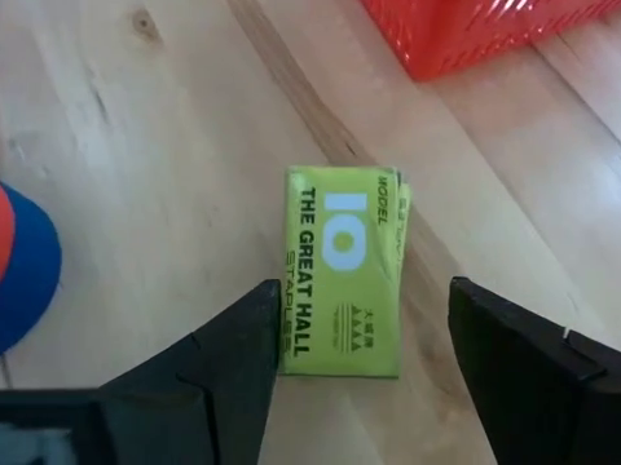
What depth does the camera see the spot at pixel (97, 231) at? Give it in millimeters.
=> The depth is 146 millimeters.
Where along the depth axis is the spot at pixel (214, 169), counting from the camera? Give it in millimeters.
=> Somewhere near 155 millimeters.
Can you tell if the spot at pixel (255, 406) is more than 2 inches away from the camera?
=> Yes
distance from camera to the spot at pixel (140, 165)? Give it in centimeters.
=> Close to 15 centimeters.
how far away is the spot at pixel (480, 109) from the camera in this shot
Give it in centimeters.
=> Looks like 17 centimeters.
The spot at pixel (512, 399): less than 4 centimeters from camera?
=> No
